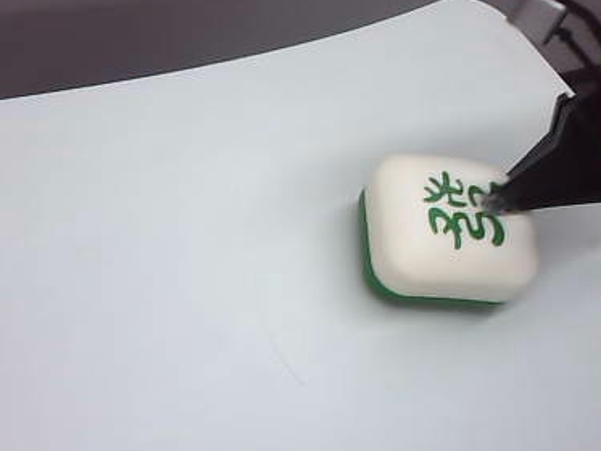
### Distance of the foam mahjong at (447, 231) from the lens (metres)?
0.423 meters

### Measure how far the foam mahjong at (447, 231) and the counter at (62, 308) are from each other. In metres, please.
0.217 meters

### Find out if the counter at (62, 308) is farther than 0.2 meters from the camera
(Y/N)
Y

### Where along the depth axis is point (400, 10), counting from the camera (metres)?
1.149 meters

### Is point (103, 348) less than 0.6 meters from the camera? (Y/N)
Y

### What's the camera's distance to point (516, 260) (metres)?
0.432 meters

